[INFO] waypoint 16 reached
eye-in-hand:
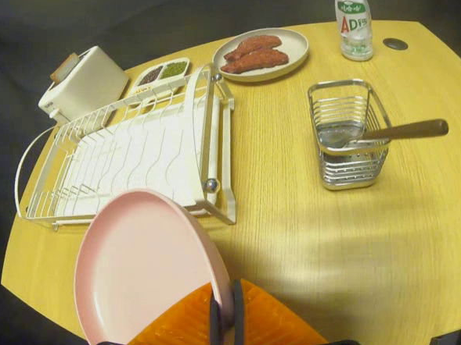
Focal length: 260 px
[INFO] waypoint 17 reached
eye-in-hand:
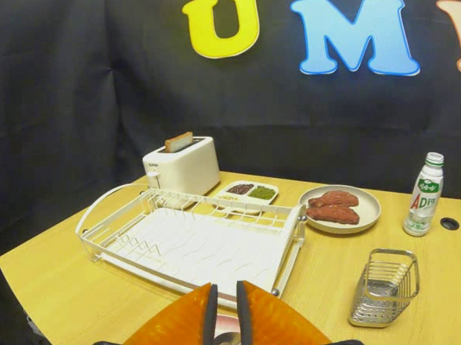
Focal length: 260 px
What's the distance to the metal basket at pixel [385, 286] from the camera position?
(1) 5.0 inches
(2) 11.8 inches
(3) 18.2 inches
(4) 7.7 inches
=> 2
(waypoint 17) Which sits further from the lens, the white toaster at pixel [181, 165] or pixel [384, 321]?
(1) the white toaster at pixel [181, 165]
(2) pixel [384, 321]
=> 1
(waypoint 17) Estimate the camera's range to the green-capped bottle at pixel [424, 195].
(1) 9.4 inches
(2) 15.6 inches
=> 2
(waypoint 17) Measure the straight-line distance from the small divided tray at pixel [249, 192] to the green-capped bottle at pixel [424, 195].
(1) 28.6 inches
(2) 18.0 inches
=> 2
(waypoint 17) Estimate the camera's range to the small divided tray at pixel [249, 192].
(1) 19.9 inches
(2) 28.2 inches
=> 2
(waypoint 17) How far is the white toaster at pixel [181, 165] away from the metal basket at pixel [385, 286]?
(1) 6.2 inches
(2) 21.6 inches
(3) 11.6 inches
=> 2
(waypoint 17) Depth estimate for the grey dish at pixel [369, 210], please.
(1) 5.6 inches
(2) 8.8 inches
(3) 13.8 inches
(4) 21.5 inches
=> 4
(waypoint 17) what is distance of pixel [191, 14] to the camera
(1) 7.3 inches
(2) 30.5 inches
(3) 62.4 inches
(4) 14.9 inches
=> 2
